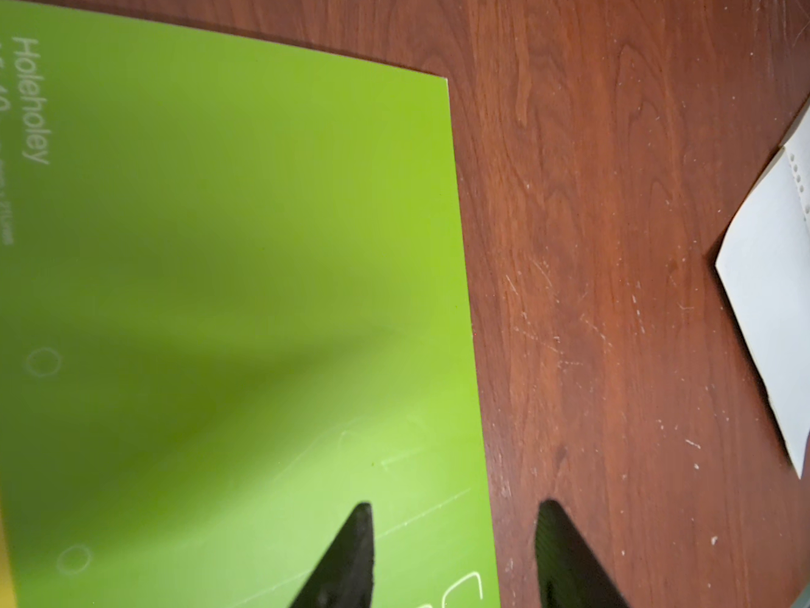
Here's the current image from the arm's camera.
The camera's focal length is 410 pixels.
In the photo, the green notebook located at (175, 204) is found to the left of the gripper.
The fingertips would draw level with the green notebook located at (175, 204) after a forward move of 2.1 in.
